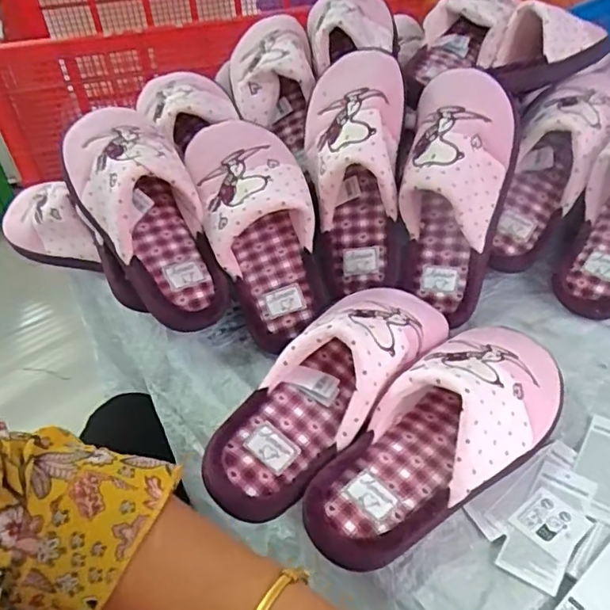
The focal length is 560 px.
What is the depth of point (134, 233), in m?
0.473
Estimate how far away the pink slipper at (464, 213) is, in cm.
53.0
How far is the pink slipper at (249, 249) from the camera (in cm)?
53.1
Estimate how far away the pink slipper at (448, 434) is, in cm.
40.1
